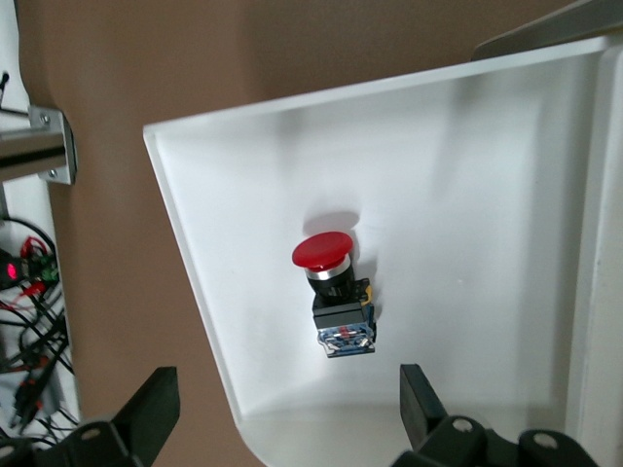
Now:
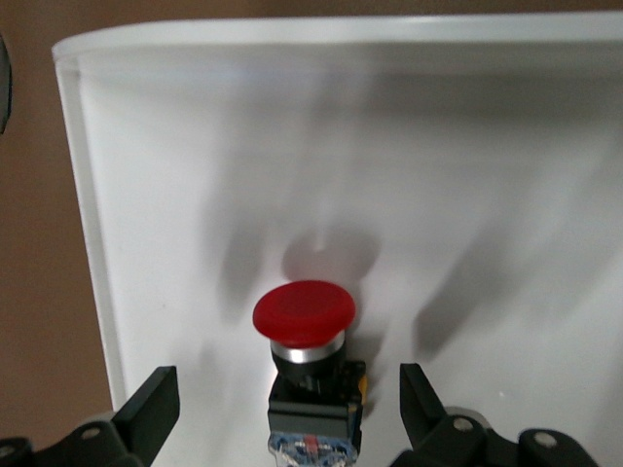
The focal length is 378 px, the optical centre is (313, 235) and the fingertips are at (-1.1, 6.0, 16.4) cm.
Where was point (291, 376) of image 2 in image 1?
[322, 290]
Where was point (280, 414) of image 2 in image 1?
[321, 317]
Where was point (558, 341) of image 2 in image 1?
[486, 240]
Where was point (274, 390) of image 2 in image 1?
[315, 304]
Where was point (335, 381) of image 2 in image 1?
[349, 289]
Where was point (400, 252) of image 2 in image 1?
[373, 203]
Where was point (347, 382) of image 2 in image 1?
[358, 290]
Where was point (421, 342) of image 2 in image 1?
[401, 258]
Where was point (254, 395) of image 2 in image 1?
[303, 316]
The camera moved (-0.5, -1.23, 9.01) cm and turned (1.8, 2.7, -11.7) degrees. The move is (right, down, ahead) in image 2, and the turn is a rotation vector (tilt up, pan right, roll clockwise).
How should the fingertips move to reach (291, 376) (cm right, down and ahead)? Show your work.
Match in image 1: (322, 290)
Lens distortion: small
With the camera's turn undone = (322, 290) rotated by (-1.8, -2.7, 11.7) degrees = (292, 301)
Parallax in y = 301 - 376 = -75 px
Pixels from centre = 301 - 235 = 66 px
Depth = (focal length * move down - pixels from centre * move ahead) / parallax = (378 * (-1.23) - 66 * 9.01) / (-75) = (-464.94 - 594.66) / (-75) = -1059.6 / (-75) = 14.1 cm
Right of the camera = (x - centre x) * depth / focal length = (291 - 313) * 14.1 / 378 = -0.8 cm
Down from the camera = (y - centre y) * depth / focal length = (376 - 235) * 14.1 / 378 = 5.3 cm
Offset = (right, down, depth) - fingertips = (-0.8, 5.3, 14.1) - (-1.1, 6.0, 16.4) = (0.3, -0.7, -2.3) cm
Between the fingers? yes
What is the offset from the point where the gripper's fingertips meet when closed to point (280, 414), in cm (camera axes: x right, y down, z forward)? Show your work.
Match in image 1: (321, 317)
Lens distortion: small
With the camera's turn undone = (321, 317) rotated by (-1.8, -2.7, 11.7) degrees = (285, 328)
Parallax in y = 328 - 414 = -86 px
Pixels from centre = 328 - 235 = 93 px
Depth = (focal length * move down - pixels from centre * move ahead) / parallax = (378 * (-1.23) - 93 * 9.01) / (-86) = (-464.94 - 837.93) / (-86) = -1302.87 / (-86) = 15.1 cm
Right of the camera: about -1.3 cm
Down from the camera: about 7.3 cm
Offset = (right, down, depth) - fingertips = (-1.3, 7.3, 15.1) - (-1.1, 6.0, 16.4) = (-0.2, 1.3, -1.3) cm
Between the fingers? maybe
